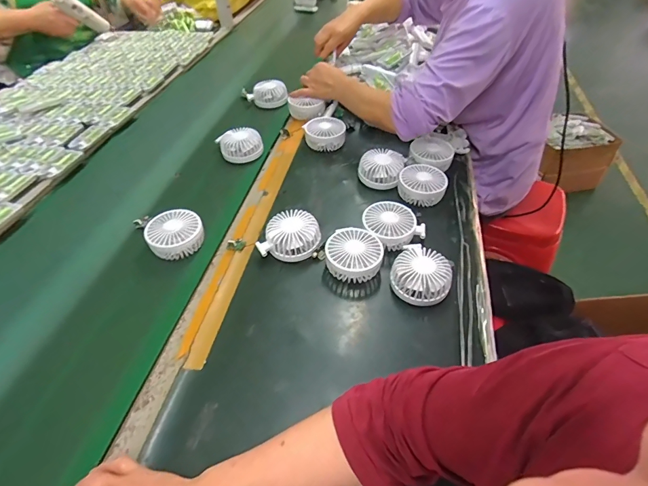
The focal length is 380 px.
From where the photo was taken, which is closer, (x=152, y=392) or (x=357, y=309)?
(x=152, y=392)

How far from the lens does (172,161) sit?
82.0 cm

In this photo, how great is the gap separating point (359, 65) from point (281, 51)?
61.0 cm

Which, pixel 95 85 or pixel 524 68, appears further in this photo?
pixel 95 85

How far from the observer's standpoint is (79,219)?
0.69m

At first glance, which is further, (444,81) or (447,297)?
(444,81)

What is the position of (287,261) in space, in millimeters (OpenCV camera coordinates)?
(-58, 30, 609)

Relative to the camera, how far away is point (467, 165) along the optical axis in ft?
2.67

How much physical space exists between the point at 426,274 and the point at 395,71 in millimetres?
666

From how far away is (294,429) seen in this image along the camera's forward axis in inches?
15.65

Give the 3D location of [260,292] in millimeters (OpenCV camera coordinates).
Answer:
(-96, 76, 579)

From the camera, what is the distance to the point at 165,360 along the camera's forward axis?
1.633 ft

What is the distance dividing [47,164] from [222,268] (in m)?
0.51

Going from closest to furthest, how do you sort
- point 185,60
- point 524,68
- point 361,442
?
point 361,442 → point 524,68 → point 185,60

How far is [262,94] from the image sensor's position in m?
0.99

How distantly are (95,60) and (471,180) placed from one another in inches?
47.75

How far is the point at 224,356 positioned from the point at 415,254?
0.31 metres

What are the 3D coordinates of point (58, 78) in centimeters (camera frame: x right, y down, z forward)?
(-77.8, -48.3, 112.6)

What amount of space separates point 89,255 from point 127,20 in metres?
1.37

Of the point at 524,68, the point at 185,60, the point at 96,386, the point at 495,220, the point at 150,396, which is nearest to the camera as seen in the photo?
the point at 150,396

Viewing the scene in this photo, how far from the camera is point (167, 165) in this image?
81.1cm

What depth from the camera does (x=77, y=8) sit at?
125.2cm

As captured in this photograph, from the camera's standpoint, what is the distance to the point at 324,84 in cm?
87.5
